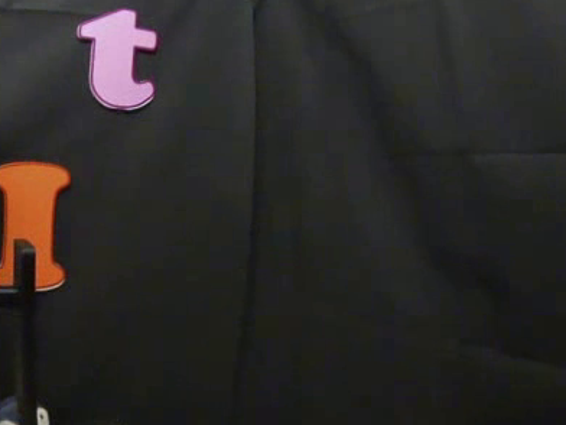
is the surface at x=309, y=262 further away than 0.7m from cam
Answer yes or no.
yes
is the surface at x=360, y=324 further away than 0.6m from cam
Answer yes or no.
yes
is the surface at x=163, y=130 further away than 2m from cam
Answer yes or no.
no
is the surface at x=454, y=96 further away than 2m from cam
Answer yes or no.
no
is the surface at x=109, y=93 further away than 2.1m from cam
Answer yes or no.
no
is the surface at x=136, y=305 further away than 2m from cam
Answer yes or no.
no
